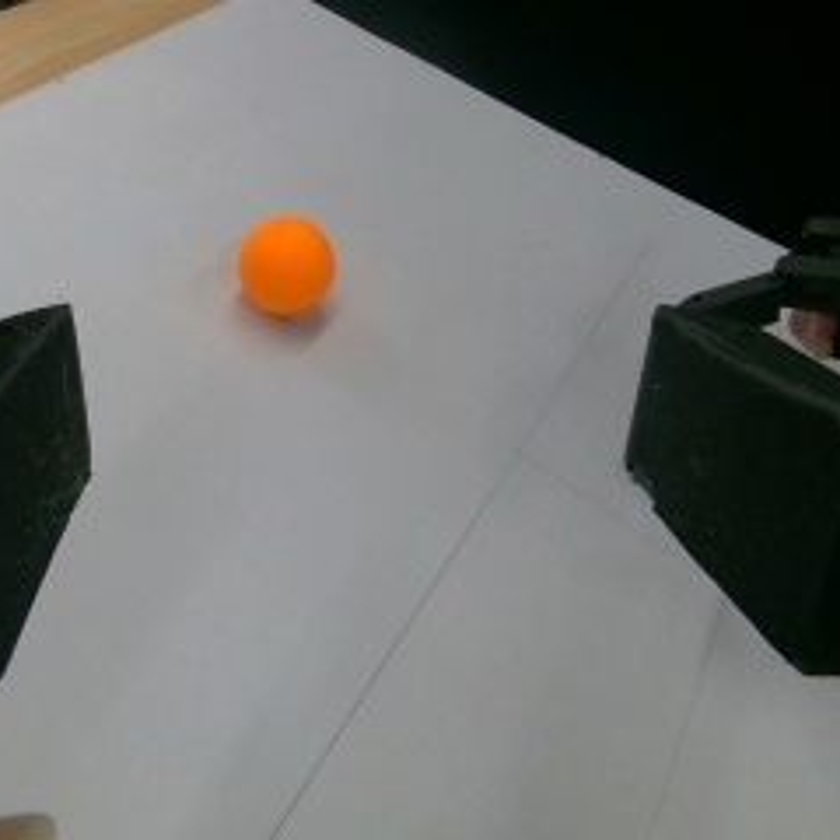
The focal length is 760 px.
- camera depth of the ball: 0.297 meters
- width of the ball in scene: 0.039 meters
